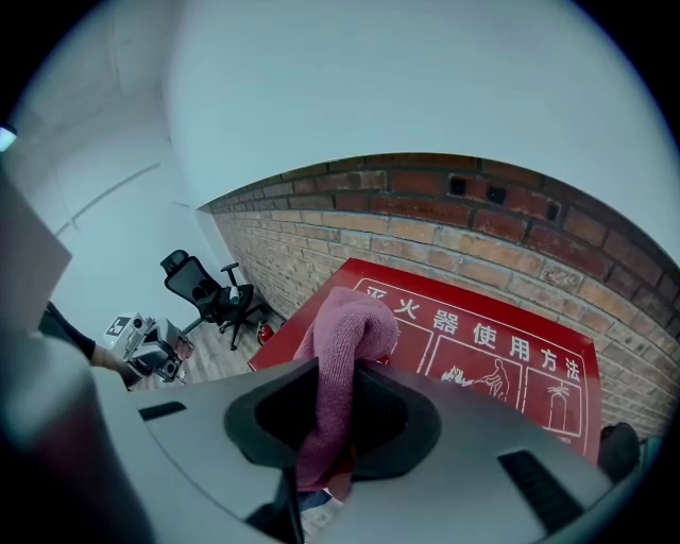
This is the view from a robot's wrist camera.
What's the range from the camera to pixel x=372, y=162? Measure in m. Approx. 0.33 m
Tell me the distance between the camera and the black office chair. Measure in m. Approx. 1.39 m
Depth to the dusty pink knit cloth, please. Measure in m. Approx. 0.09 m
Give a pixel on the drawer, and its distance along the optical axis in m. I can't spot any drawer.
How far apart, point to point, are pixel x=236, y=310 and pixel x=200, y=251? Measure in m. Approx. 1.00 m
